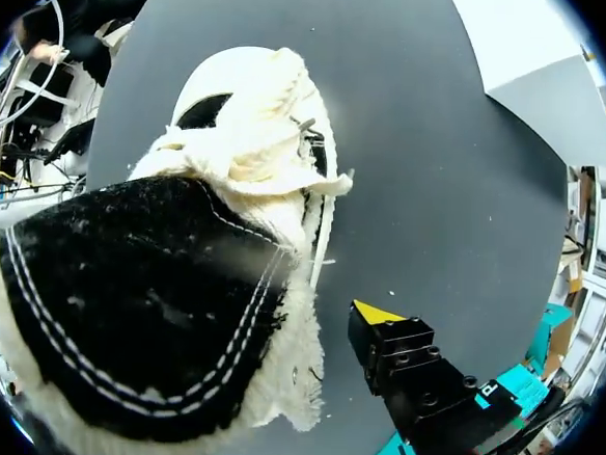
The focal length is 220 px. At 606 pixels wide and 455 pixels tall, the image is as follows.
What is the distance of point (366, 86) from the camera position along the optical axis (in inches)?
5.24

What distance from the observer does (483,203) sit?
0.487 feet

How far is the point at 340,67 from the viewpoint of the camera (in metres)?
0.13

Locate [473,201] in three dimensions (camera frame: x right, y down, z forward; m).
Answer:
(0.150, -0.023, 0.148)

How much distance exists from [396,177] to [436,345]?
169 millimetres

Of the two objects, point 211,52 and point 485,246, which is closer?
point 211,52

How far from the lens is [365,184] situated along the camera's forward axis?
143 mm

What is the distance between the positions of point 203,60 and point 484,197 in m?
0.27

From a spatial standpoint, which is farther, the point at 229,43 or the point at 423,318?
the point at 423,318

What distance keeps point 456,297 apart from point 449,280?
0.02 m

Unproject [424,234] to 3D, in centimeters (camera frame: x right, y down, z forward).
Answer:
(9.4, 0.5, 15.0)

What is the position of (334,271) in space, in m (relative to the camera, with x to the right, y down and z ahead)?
(0.022, 0.031, 0.151)

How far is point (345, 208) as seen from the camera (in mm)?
145

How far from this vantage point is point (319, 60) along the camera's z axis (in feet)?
0.42

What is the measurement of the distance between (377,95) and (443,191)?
0.295ft

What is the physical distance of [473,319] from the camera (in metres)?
0.17

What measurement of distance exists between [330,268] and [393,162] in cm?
8.8

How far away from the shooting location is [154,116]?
0.426 ft

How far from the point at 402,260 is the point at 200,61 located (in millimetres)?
224

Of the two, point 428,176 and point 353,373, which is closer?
point 428,176

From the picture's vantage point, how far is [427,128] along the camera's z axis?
13.9 cm
